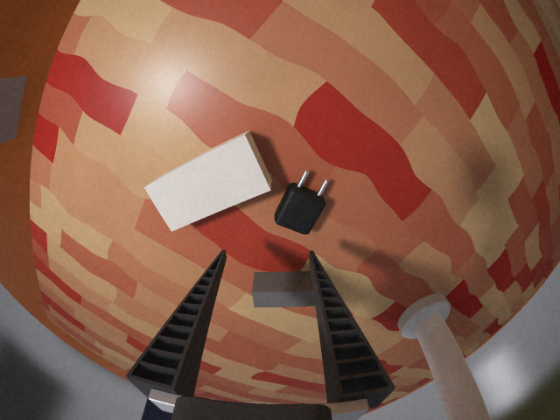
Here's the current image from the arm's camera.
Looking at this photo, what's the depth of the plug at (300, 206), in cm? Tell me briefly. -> The camera depth at the plug at (300, 206) is 19.4 centimeters.
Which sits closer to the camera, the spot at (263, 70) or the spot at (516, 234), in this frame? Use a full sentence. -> In this photo, of the spot at (263, 70) and the spot at (516, 234), the one closer to the camera is the spot at (263, 70).
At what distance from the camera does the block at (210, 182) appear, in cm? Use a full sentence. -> From the viewpoint of this photo, the block at (210, 182) is 17.6 centimeters away.
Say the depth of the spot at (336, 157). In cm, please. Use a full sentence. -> The camera is separated from the spot at (336, 157) by 19.5 centimeters.
